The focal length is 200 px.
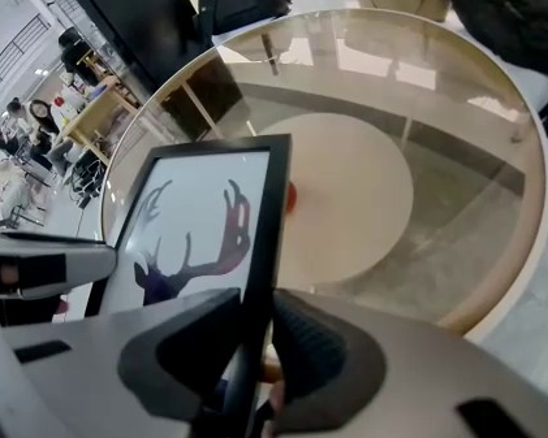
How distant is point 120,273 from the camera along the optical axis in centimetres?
13.0

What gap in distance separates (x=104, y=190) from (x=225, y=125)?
0.352 metres

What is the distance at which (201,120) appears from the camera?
0.422 m

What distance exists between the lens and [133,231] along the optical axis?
0.136 metres

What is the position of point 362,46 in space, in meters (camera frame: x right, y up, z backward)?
(0.190, 0.343, -0.293)

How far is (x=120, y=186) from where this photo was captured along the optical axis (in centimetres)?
25.9

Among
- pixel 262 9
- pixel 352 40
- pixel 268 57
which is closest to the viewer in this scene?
pixel 352 40

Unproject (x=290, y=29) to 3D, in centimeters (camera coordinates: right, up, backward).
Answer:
(4.7, 42.2, -32.2)

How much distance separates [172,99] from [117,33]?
483 millimetres

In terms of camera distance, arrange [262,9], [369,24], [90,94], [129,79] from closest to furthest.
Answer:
[369,24]
[262,9]
[129,79]
[90,94]

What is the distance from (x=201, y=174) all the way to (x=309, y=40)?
0.437 meters

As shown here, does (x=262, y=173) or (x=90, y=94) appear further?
(x=90, y=94)

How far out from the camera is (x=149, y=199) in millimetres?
140

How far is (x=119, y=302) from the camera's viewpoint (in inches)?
4.96

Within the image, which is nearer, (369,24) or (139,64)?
(369,24)

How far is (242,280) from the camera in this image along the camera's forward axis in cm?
11.9

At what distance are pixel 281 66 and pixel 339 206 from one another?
0.376 metres

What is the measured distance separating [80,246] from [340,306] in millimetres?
169

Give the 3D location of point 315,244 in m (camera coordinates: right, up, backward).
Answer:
(0.075, -0.048, -0.357)

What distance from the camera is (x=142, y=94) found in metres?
0.667

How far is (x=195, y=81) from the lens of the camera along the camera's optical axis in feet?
1.187

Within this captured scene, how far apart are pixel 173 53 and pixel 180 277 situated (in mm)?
902

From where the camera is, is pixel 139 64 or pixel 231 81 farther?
pixel 139 64
